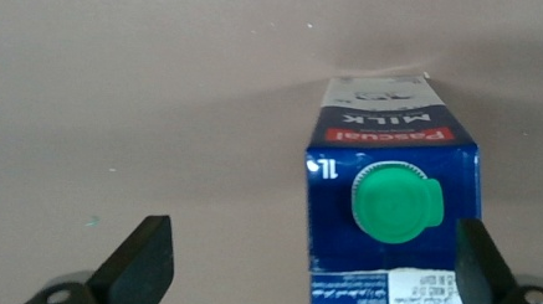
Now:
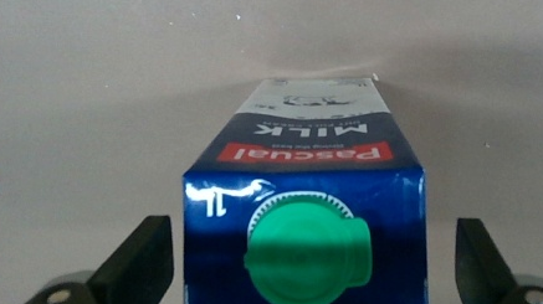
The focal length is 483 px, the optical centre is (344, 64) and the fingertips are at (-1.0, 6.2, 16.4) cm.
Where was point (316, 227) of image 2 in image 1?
[402, 185]
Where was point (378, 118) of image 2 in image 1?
[437, 109]
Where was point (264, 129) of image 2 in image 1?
[349, 118]
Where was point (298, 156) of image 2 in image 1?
[382, 138]
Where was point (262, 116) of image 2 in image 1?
[344, 108]
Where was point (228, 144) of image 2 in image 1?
[328, 129]
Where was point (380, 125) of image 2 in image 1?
[440, 115]
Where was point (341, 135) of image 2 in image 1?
[410, 123]
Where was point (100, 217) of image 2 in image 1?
[196, 194]
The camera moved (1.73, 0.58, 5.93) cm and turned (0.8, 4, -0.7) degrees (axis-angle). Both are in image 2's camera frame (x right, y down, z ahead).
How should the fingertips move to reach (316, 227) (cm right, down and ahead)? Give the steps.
Same point in image 1: (402, 185)
Lens distortion: small
With the camera's turn undone = (402, 185) rotated by (-0.8, -4, 0.7) degrees = (367, 192)
Parallax in x = 367 - 316 = 51 px
Pixels from centre = 367 - 344 = 23 px
Depth = (focal length * move right - pixels from centre * move ahead) / parallax = (483 * 1.73 - 23 * 5.93) / 51 = (835.59 - 136.39) / 51 = 699.2 / 51 = 13.7 cm
Right of the camera = (x - centre x) * depth / focal length = (316 - 344) * 13.7 / 483 = -0.8 cm
Down from the camera = (y - centre y) * depth / focal length = (227 - 64) * 13.7 / 483 = 4.6 cm
Offset = (right, down, depth) - fingertips = (-0.8, 4.6, 13.7) - (-1.0, 6.2, 16.4) = (0.2, -1.6, -2.7) cm
Would closing now pinch that exact spot? no
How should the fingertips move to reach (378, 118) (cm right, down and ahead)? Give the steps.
Same point in image 1: (437, 109)
Lens distortion: small
With the camera's turn undone = (437, 109) rotated by (-0.8, -4, 0.7) degrees = (402, 116)
Parallax in x = 402 - 378 = 24 px
Pixels from centre = 402 - 344 = 58 px
Depth = (focal length * move right - pixels from centre * move ahead) / parallax = (483 * 1.73 - 58 * 5.93) / 24 = (835.59 - 343.94) / 24 = 491.65 / 24 = 20.5 cm
Right of the camera = (x - centre x) * depth / focal length = (378 - 344) * 20.5 / 483 = 1.4 cm
Down from the camera = (y - centre y) * depth / focal length = (118 - 64) * 20.5 / 483 = 2.3 cm
Offset = (right, down, depth) - fingertips = (1.4, 2.3, 20.5) - (-1.0, 6.2, 16.4) = (2.4, -3.9, 4.1) cm
Would closing now pinch that exact spot? no
